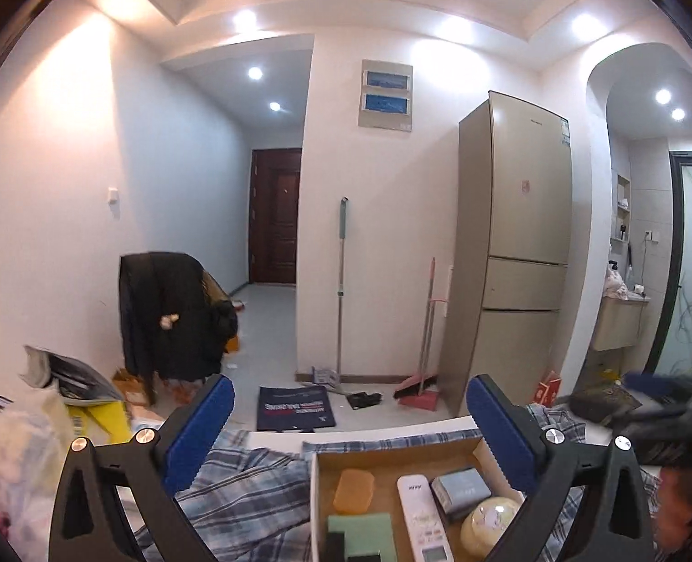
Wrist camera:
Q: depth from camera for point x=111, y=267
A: 136.9 cm
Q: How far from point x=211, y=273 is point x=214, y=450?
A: 306.3 cm
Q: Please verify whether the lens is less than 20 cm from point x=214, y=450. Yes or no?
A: no
